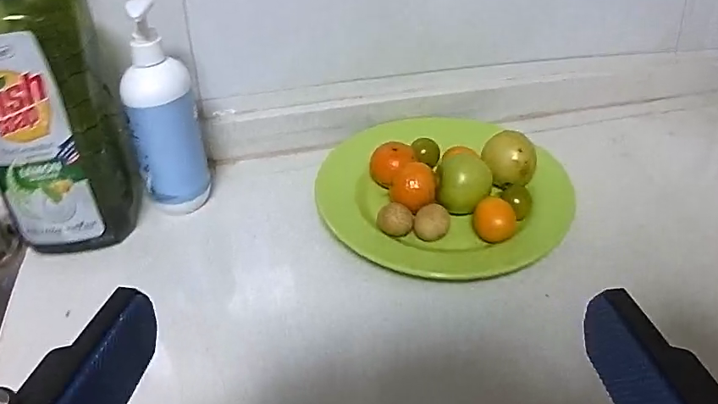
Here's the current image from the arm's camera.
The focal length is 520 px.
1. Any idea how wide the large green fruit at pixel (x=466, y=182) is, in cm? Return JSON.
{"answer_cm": 4.3}
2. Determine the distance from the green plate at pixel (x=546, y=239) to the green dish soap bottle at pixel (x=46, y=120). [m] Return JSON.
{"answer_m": 0.383}
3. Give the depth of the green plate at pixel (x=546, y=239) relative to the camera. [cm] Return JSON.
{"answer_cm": 37.9}
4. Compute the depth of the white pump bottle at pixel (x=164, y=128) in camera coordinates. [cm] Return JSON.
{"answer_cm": 38.8}
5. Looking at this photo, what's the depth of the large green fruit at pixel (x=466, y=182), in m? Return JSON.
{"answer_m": 0.403}
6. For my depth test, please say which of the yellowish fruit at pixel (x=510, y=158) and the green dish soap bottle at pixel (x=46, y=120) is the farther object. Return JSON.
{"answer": "yellowish fruit"}
